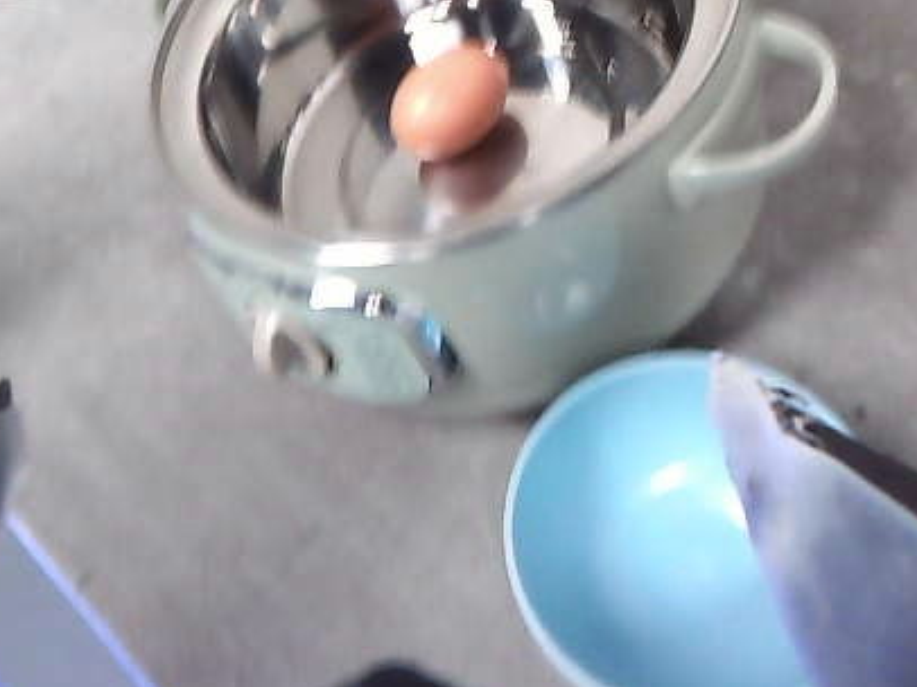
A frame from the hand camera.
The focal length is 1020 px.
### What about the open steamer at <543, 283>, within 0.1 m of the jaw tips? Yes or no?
No.

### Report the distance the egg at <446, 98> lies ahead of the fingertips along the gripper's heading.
0.309 m in the pointing direction.

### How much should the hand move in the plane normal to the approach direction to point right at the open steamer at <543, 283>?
It's 0.057 m right and 0.078 m down in the gripper's frame.

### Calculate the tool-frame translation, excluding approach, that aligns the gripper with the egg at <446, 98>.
To center the egg at <446, 98> on the tool axis, the gripper moves 0.029 m right and 0.041 m down.

